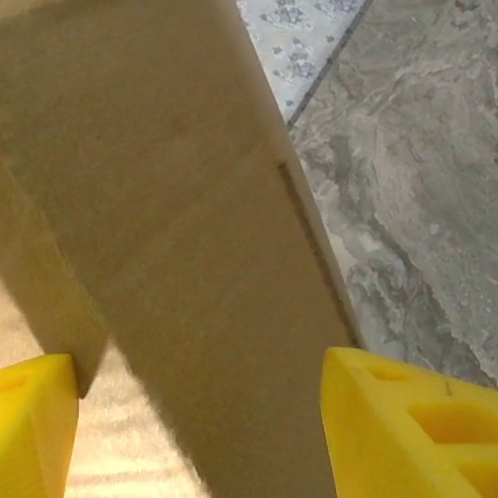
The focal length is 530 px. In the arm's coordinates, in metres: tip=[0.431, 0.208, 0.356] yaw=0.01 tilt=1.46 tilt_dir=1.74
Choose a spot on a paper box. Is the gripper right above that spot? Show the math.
Paper box: pixel (80, 188)
Where the gripper would land: (199, 375)
Error right in the image ≈ 0.016 m (measured parallel to the ground, though from here the point appears left of the landing spot)
Error up in the image ≈ 0.011 m
Image right, in the arm's axes = (cos(yaw), sin(yaw)) = (cos(0.01), sin(0.01)) = (1.000, 0.010)
Image up, in the arm's axes = (-sin(yaw), cos(yaw)) = (-0.010, 1.000)
Move = error right × image right + error up × image up = 0.016 × (1.000, 0.010) + 0.011 × (-0.010, 1.000) = (0.016, 0.011) m
Target = tip + move = (0.431, 0.208) + (0.016, 0.011) = (0.447, 0.219) m
Distance to move = √(0.016² + 0.011²) = 0.019 m
Lined up (within 0.02 m)? 0.019 < 0.02, so yes
